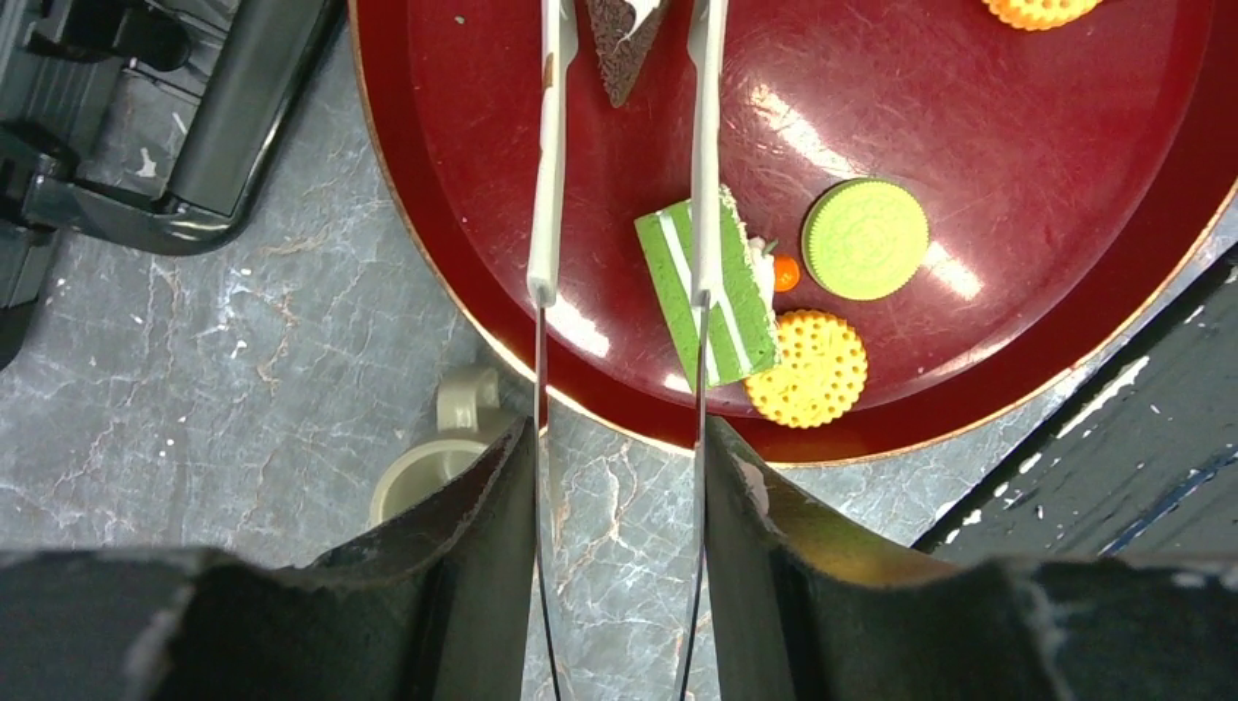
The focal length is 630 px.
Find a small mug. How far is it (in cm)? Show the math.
Pixel: (424, 473)
Endpoints: (374, 493), (499, 384)
Size in the image = √((499 - 374)² + (493 - 384)²) = 166 px
Real size ≈ 6.1 cm
Depth = focal length × real size / size in the image = 630 × 6.1 / 166 = 23.2 cm
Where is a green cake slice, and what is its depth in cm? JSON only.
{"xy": [742, 333], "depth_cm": 21.5}
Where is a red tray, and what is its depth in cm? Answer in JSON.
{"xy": [949, 132], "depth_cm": 22.9}
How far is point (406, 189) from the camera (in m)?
0.220
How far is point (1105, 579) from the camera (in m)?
0.034
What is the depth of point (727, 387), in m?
0.258
